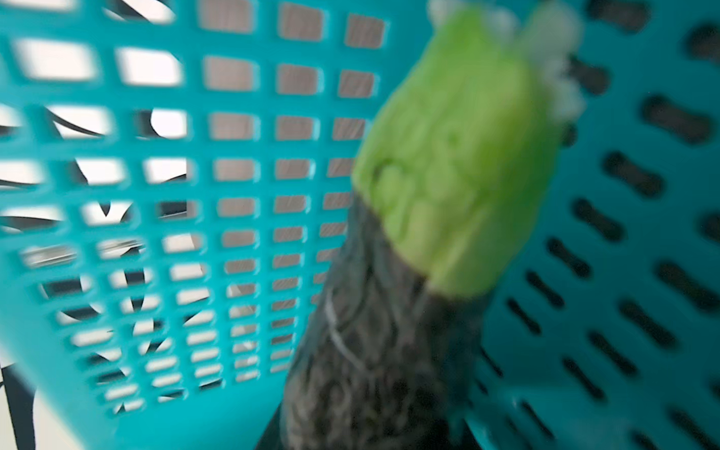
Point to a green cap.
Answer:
(461, 151)

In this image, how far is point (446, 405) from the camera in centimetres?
6.3

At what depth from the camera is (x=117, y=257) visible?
0.085 m

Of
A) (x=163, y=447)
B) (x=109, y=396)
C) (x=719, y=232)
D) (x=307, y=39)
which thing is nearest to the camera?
(x=719, y=232)

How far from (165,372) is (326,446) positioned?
81mm

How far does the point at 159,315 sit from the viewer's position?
101 mm

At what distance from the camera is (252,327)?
120mm

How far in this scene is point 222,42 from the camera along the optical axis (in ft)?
0.206

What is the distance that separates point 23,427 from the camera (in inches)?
20.62

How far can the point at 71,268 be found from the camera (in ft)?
0.273

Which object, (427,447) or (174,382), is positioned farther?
(174,382)

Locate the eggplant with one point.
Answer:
(374,362)

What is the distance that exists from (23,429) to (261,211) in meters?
0.687

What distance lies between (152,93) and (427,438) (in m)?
0.078

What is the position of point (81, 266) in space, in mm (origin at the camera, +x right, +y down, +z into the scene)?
(-64, 9, 84)

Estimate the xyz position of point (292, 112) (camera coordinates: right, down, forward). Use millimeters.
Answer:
(-14, -22, 73)

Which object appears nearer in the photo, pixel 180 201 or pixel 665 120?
pixel 665 120

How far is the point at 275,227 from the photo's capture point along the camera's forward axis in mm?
93
